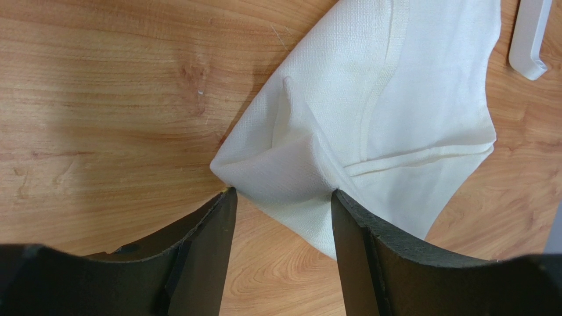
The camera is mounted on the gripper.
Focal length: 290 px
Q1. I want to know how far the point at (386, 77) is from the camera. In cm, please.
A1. 20.1 centimeters

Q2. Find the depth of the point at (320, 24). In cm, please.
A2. 16.3 centimeters

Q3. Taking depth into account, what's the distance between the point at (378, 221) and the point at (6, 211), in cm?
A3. 14.1 centimeters

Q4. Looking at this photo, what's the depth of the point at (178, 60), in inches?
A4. 5.1 inches

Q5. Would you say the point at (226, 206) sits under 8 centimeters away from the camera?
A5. No

